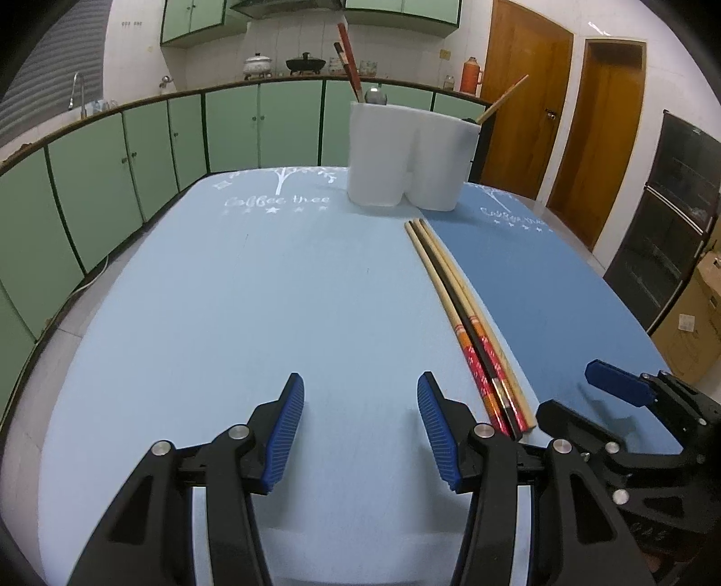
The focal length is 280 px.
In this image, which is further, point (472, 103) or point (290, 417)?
point (472, 103)

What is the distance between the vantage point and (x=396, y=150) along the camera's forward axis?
0.267m

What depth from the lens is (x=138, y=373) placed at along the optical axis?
12.7cm

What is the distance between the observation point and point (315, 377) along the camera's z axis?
146mm

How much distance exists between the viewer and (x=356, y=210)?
29.8 centimetres

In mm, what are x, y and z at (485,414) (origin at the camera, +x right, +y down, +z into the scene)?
(70, 60, 136)

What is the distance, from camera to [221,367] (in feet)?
0.467

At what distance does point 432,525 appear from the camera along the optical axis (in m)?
0.091

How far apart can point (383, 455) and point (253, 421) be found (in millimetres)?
66

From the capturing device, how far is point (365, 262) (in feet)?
0.744

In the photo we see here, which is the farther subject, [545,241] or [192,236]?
[545,241]

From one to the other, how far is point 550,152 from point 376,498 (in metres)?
3.080

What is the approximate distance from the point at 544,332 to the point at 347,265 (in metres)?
0.172

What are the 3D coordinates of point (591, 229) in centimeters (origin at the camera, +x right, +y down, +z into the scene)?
(200.2, -66.9, 169.7)

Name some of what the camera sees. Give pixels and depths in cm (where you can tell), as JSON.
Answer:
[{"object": "light blue mat", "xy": [225, 293], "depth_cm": 18.5}, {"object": "black oven", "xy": [667, 217]}, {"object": "white two-compartment holder", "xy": [408, 158], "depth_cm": 28.0}]

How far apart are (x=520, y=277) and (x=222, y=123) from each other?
2.193 metres

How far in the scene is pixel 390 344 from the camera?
16.7cm

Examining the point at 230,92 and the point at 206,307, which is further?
the point at 230,92
